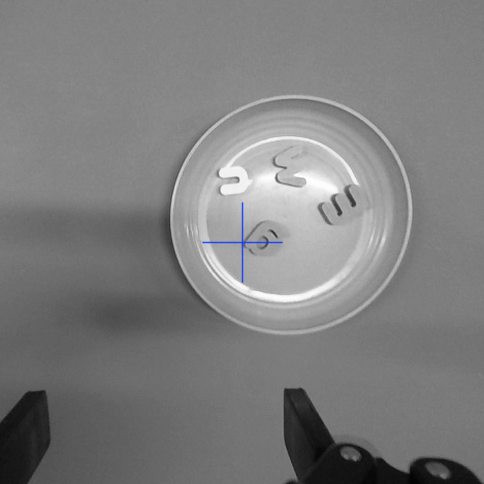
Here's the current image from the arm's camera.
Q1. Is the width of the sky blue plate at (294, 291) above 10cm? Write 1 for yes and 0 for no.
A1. 1

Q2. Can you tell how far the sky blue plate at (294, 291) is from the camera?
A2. The depth is 35.4cm.

